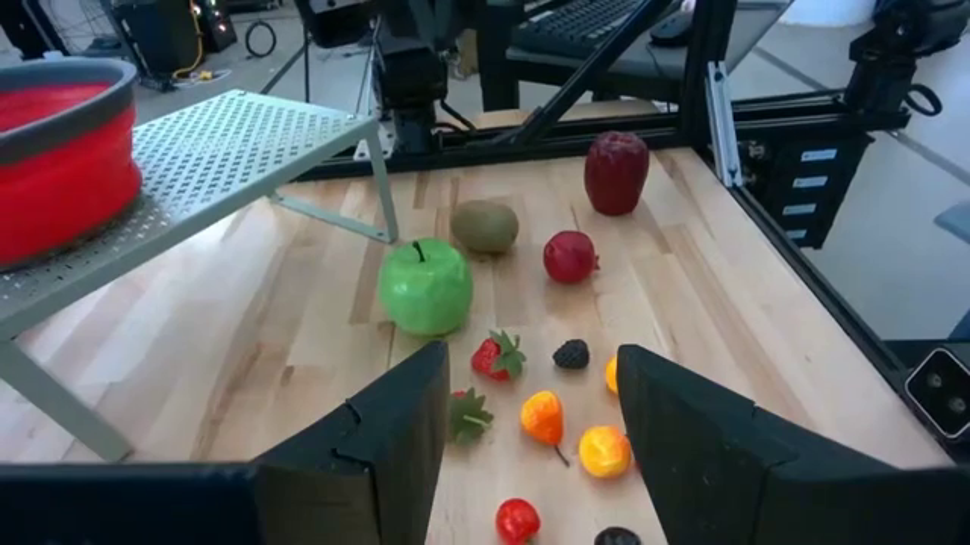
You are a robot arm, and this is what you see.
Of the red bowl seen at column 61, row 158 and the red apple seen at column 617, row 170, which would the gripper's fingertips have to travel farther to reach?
the red apple
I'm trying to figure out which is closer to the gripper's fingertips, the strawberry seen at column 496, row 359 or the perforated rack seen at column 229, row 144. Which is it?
the strawberry
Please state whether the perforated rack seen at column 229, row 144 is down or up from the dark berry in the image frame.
up
